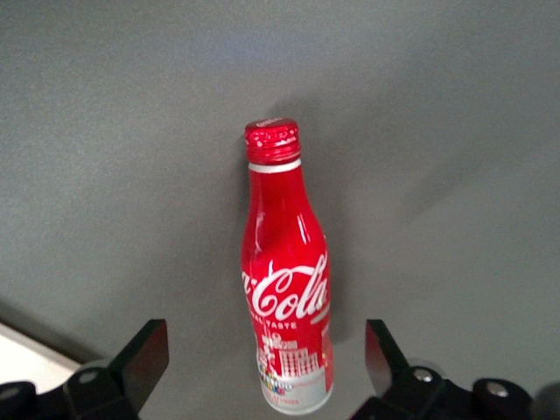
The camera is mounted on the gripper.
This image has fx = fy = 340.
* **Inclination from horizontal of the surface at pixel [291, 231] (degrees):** 22
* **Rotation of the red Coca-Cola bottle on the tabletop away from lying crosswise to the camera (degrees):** 84
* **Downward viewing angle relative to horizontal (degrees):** 67
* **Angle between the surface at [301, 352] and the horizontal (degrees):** 9
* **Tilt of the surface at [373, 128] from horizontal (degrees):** 0
